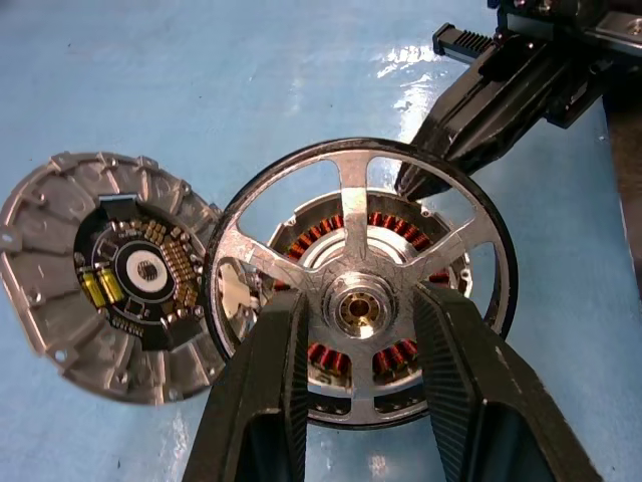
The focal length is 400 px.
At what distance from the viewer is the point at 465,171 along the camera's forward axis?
0.466 ft

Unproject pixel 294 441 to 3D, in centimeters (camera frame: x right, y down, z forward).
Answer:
(-0.5, 3.3, 6.6)

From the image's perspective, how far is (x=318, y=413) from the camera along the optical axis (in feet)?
0.36

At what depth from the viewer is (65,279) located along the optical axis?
0.363 ft

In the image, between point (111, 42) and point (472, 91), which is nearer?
point (472, 91)

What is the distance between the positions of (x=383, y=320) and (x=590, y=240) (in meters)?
0.16

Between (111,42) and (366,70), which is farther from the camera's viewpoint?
(111,42)

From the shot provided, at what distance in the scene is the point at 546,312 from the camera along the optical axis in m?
0.18

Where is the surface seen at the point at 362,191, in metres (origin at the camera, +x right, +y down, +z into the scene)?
(0.010, -0.013, 0.099)

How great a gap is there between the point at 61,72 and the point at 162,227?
30.8 centimetres

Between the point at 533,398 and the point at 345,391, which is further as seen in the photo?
the point at 345,391

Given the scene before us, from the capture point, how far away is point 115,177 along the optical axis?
0.432ft

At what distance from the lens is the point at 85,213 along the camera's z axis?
121 mm

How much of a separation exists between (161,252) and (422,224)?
0.09 meters

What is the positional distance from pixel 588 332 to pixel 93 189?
0.686 ft

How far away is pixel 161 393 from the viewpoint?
12.1 centimetres

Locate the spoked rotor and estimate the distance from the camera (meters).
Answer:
(359, 286), 0.099 meters

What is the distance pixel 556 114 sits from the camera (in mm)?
147
